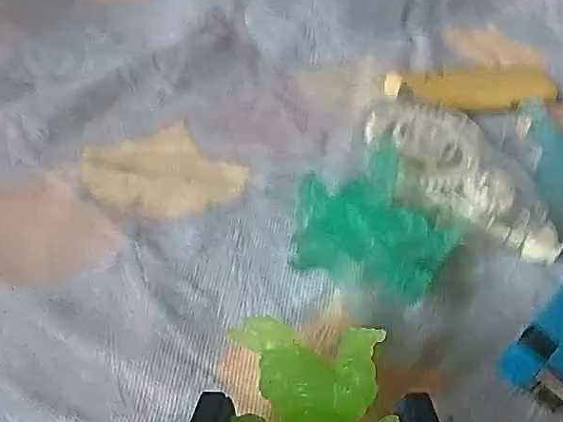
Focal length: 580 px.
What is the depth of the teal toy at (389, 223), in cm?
17.2
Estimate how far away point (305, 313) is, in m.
0.160
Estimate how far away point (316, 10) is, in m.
0.251
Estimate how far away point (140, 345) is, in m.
0.146
